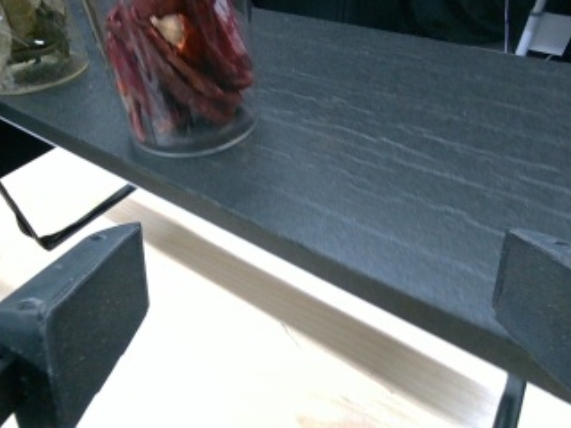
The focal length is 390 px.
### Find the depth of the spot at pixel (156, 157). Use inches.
6.8 inches

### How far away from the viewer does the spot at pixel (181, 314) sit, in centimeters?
36.0 centimeters

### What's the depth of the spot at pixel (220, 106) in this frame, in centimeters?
16.4 centimeters

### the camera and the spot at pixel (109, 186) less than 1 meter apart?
Yep

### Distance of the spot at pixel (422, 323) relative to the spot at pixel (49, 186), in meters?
0.525 meters

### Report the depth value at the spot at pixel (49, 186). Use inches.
19.8 inches

